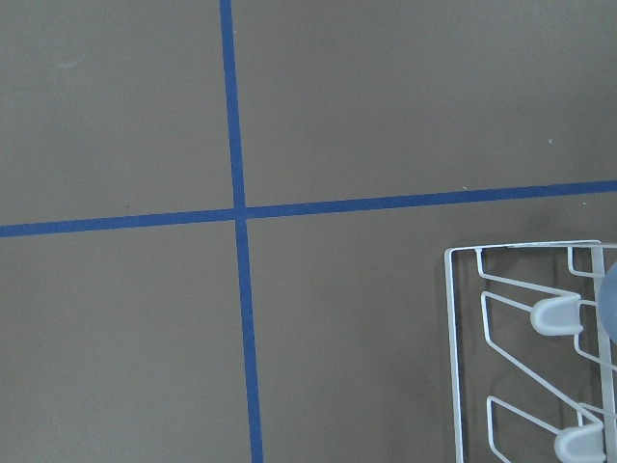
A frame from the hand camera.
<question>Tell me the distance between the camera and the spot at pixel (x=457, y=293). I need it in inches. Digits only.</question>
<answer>15.5</answer>
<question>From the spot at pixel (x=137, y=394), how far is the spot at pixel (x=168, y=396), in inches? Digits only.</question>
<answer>1.1</answer>
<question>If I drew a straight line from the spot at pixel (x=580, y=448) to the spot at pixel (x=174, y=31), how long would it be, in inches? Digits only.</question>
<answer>16.8</answer>
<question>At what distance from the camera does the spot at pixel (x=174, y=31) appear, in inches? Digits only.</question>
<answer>15.7</answer>
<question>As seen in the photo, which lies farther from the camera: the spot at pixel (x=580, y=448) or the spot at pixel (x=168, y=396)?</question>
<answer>spot at pixel (x=168, y=396)</answer>
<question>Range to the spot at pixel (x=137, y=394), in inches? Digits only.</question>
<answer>15.5</answer>
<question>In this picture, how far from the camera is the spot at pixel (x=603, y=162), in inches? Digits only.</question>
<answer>15.6</answer>
